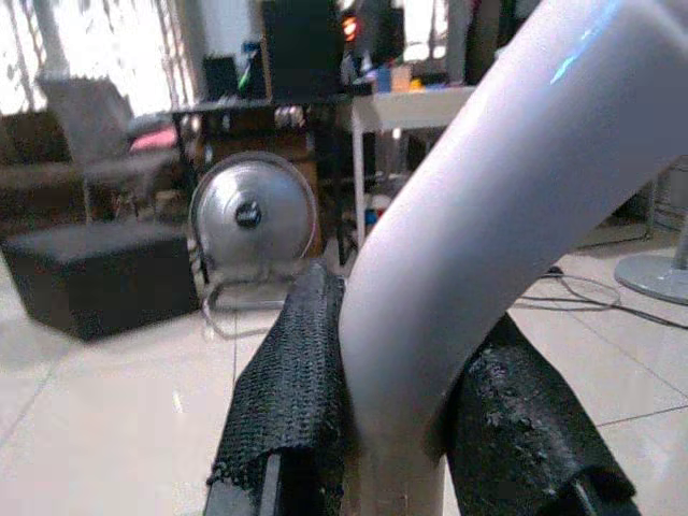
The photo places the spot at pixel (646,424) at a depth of 89.3 centimeters.
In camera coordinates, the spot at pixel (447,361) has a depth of 6.3 centimeters.
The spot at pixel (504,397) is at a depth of 5.7 centimeters.
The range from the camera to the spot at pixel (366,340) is 6.6 centimeters.
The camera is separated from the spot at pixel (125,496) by 81.1 centimeters.
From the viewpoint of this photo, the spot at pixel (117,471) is 85.9 centimeters away.
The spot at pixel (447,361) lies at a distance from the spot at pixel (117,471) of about 101.1 centimeters.
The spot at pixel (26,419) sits 100.2 centimeters from the camera.
